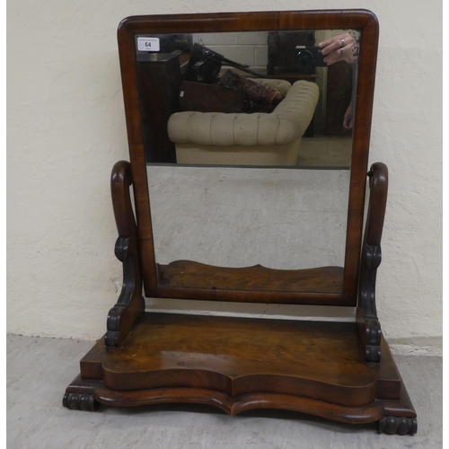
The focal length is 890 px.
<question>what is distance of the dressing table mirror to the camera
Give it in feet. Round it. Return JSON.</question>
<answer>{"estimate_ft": 6}</answer>
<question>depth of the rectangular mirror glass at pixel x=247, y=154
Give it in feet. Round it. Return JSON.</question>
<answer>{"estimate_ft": 5}</answer>
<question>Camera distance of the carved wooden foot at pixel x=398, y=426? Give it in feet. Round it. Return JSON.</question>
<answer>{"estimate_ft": 5}</answer>
